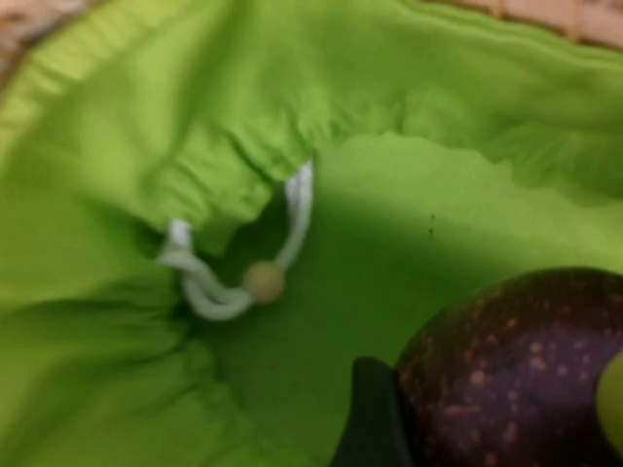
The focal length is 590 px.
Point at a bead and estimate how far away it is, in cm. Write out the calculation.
Position in the image: (260, 283)
Edge pixels: (249, 293), (281, 269)
Size in the image = sqrt((281 - 249)^2 + (293 - 269)^2) = 40 px
Physical size ≈ 1.4 cm
Distance = focal length * physical size / size in the image = 590 * 1.4 / 40 = 20.6 cm
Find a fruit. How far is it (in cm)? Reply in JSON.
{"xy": [515, 370], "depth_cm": 10.0}
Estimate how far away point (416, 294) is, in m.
0.208
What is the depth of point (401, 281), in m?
0.208
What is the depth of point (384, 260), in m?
0.209
